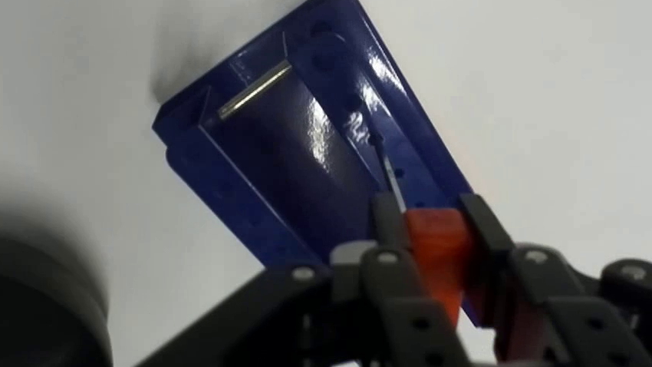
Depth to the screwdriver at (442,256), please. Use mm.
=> Close to 148 mm.
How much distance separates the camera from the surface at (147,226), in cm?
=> Depth: 36.3 cm.
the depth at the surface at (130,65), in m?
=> Approximately 0.324 m.
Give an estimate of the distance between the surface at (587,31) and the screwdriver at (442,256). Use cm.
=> I'd say 25.2 cm.
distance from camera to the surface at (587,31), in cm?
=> About 33.7 cm from the camera.
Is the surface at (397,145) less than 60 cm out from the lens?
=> yes
